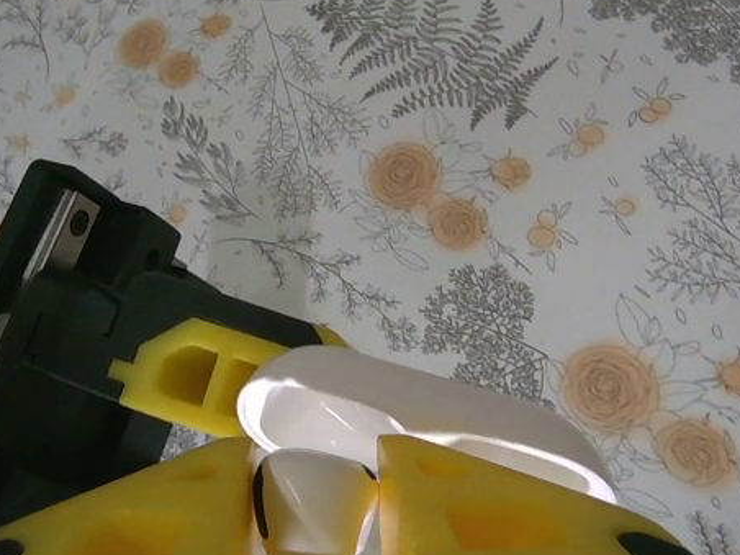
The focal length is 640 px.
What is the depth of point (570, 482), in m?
0.10
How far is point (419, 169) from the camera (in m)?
0.35
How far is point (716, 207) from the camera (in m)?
0.30
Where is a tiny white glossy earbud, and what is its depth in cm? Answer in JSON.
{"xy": [313, 498], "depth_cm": 8.4}
